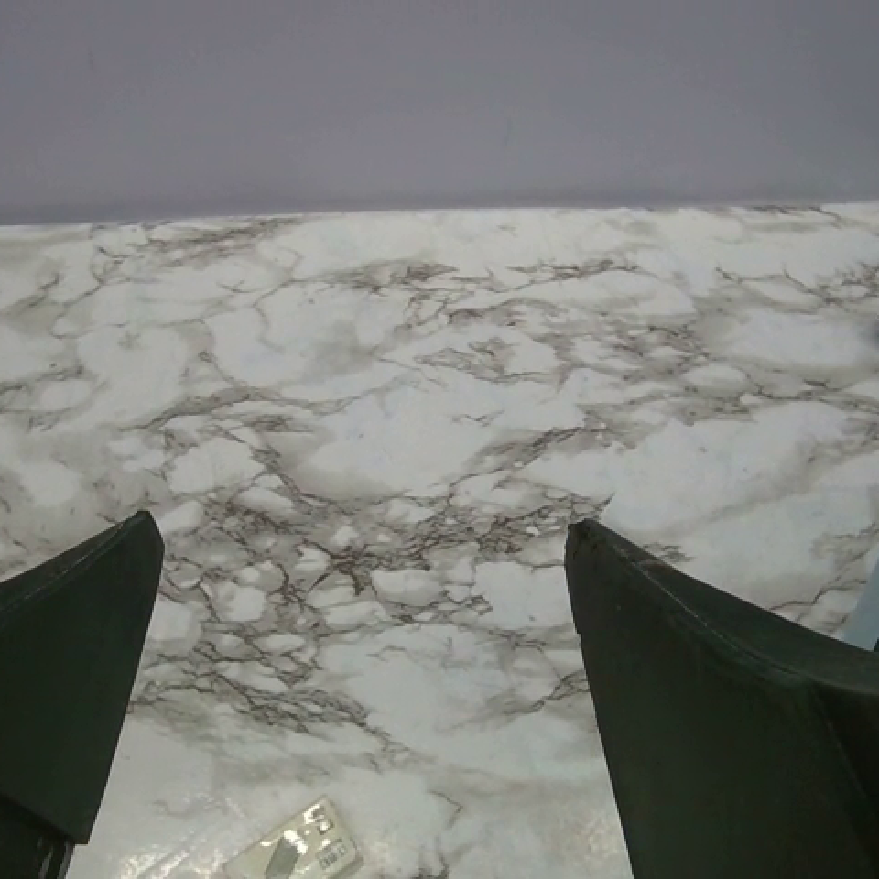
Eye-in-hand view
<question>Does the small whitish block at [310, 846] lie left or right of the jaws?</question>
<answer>Left</answer>
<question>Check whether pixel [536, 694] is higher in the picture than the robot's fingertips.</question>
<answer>No</answer>
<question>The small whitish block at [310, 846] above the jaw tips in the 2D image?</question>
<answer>No</answer>
